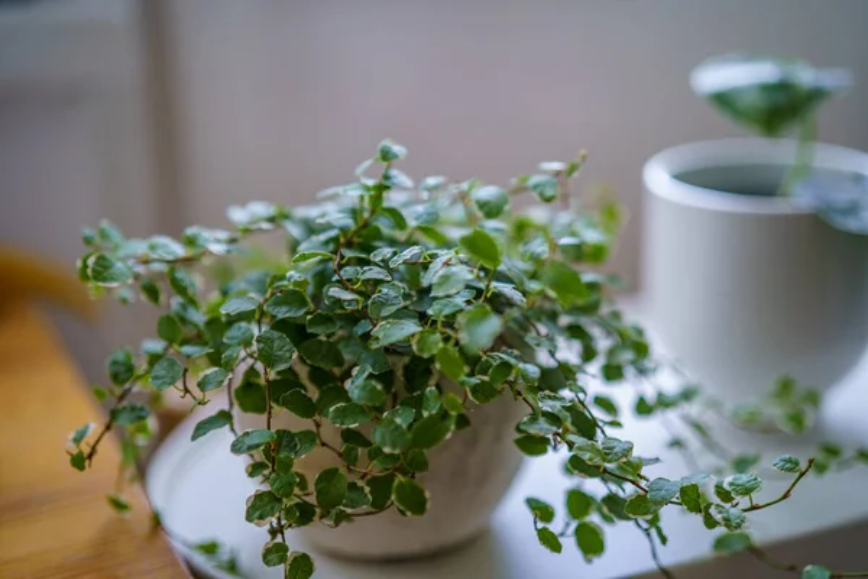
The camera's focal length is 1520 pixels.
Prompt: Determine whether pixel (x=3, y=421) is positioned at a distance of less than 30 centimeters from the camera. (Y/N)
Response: N

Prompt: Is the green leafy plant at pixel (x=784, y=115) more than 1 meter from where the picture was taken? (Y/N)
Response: N

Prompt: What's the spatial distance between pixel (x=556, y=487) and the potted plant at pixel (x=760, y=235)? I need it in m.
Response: 0.158 meters

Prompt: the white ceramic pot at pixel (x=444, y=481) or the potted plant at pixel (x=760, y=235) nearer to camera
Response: The white ceramic pot

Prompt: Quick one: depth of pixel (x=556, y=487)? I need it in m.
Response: 0.739 meters

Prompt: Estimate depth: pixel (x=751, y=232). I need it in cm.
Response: 74.1 centimeters

